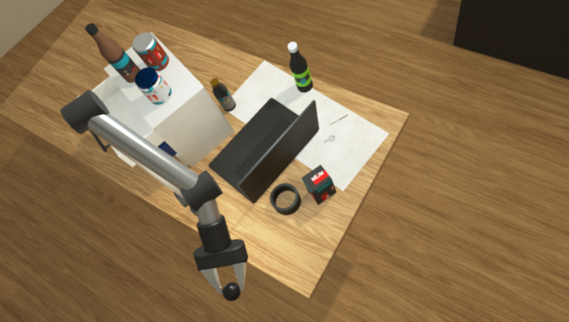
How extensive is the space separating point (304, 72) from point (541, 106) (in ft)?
4.887

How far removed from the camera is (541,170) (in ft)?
7.057

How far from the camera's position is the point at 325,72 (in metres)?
2.673

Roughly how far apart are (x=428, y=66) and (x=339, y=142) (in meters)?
1.312

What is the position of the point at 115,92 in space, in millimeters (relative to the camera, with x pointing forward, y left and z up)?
(1543, 596, 240)

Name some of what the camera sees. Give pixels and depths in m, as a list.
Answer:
- jar (153, 86): 1.282 m
- bottle (114, 54): 1.301 m

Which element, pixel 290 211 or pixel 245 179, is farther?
pixel 290 211

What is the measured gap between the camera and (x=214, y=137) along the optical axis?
5.086 feet

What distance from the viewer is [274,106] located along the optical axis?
1597mm

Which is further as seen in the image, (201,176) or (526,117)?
(526,117)

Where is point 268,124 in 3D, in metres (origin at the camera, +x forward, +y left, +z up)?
(1.572, 0.059, 0.131)

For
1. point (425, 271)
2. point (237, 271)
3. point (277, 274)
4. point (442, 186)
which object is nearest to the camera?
point (237, 271)

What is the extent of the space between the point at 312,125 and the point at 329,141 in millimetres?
104

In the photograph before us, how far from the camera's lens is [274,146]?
1.290 meters

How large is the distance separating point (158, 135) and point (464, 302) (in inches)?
60.51

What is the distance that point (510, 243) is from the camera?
2047 millimetres

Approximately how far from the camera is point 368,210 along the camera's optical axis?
2261mm

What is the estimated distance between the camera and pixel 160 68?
1.399 meters
